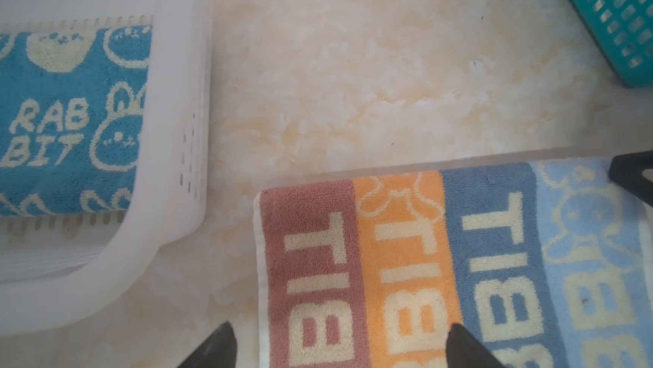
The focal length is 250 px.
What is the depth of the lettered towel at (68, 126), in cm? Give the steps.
True span: about 13.2 cm
Endpoints: (68, 31), (68, 213)
Span in the image = 213 - 31 = 182 px
Depth = focal length * true span / span in the image = 250 * 13.2 / 182 = 18.1 cm
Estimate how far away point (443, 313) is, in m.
0.171
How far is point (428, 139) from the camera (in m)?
0.203
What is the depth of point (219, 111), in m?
0.206
